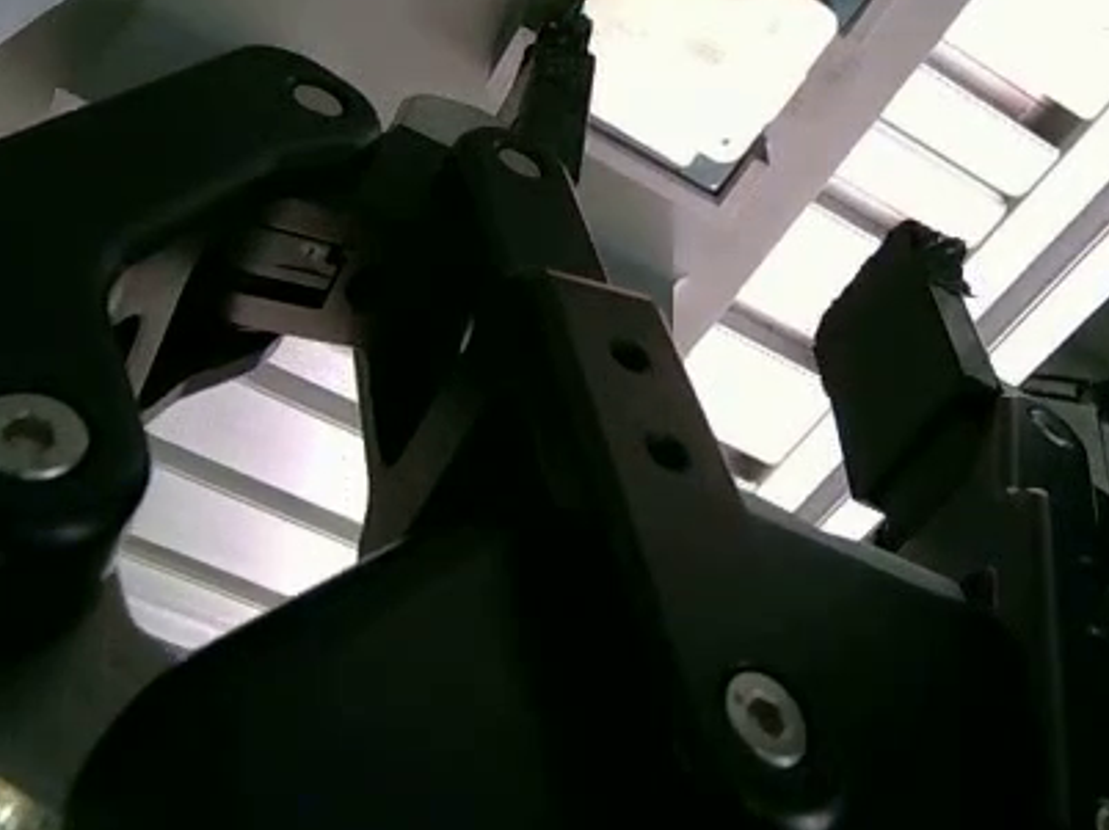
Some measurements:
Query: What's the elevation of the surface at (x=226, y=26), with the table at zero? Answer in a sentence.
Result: The surface at (x=226, y=26) is 0.0 cm above the table.
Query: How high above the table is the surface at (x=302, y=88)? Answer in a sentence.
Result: The surface at (x=302, y=88) is 11.6 cm above the table.
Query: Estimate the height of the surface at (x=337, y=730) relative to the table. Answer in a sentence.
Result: Relative to the table, the height of the surface at (x=337, y=730) is 17.9 cm.
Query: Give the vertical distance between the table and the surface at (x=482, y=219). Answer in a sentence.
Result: The surface at (x=482, y=219) is 12.9 cm above the table.
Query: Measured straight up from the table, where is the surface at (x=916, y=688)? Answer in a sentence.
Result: The surface at (x=916, y=688) is 16.9 cm above the table.
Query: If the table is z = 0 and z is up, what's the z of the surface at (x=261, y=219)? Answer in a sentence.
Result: Relative to the table, the height of the surface at (x=261, y=219) is 13.0 cm.
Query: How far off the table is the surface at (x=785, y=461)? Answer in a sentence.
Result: The surface at (x=785, y=461) is 0.0 cm above the table.
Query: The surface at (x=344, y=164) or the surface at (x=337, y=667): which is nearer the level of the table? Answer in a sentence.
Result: The one that's lower is the surface at (x=344, y=164).
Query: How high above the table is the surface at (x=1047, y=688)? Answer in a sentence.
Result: The surface at (x=1047, y=688) is 16.8 cm above the table.
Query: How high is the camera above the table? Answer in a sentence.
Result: The lens's height over the table is 21.4 cm.
